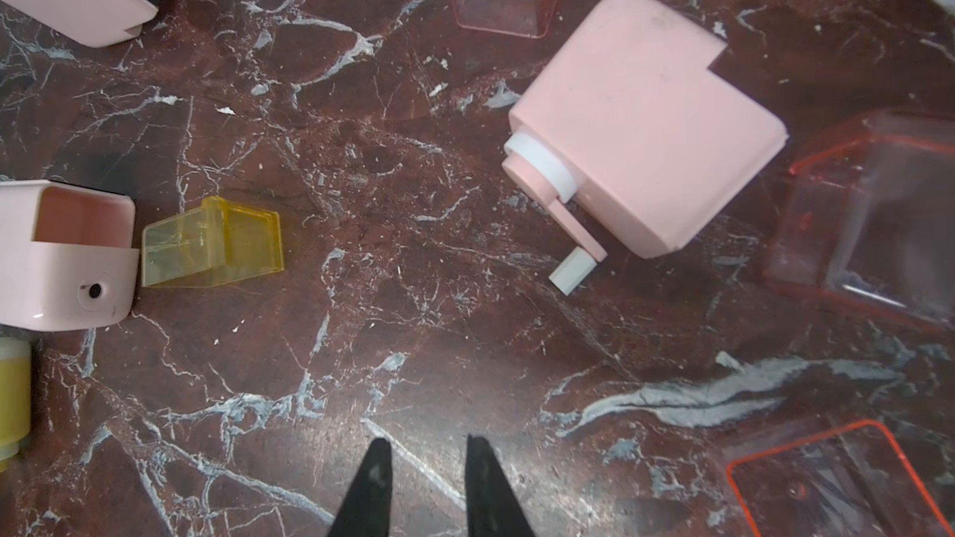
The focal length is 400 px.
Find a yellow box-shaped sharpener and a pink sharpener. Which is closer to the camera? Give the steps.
Yellow box-shaped sharpener: pixel (216, 245), depth ≈ 19.4 cm
Pink sharpener: pixel (639, 137), depth ≈ 13.8 cm
Compare the depths: 13.8 < 19.4
Closer: pink sharpener
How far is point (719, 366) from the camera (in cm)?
17.0
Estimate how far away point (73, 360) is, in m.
0.275
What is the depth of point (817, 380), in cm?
16.0
